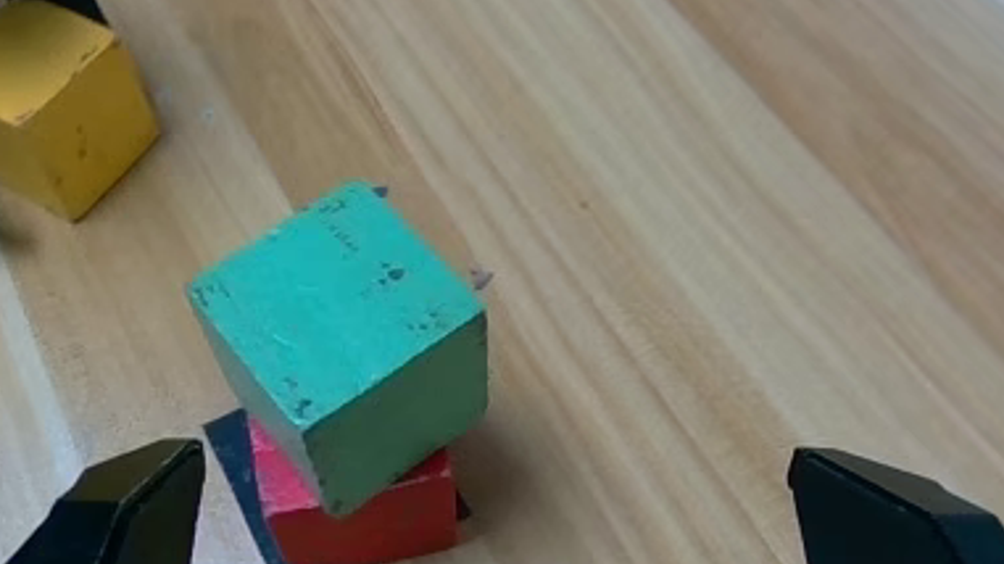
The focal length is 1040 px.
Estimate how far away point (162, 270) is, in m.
0.293
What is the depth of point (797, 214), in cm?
28.9
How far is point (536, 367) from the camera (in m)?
0.271
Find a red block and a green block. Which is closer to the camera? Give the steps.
Red block: pixel (409, 520), depth ≈ 23.0 cm
Green block: pixel (346, 336), depth ≈ 19.0 cm
Comparison: 19.0 < 23.0
Answer: green block
